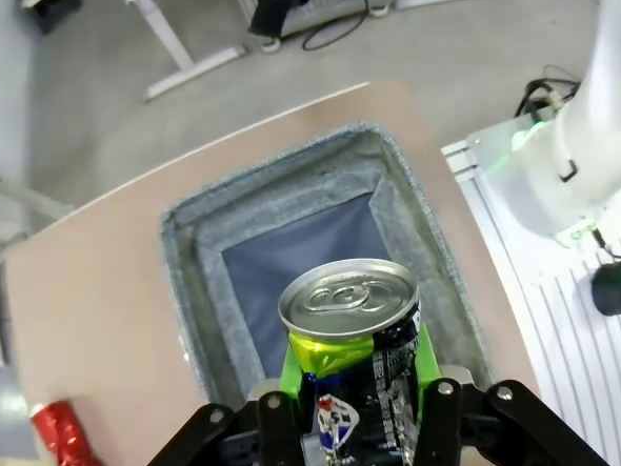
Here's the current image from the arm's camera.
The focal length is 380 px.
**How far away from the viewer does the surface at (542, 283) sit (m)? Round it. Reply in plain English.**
Around 0.47 meters.

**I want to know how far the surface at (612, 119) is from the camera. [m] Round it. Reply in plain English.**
Its depth is about 0.25 meters.

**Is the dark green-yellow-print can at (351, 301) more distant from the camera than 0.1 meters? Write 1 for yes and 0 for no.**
1

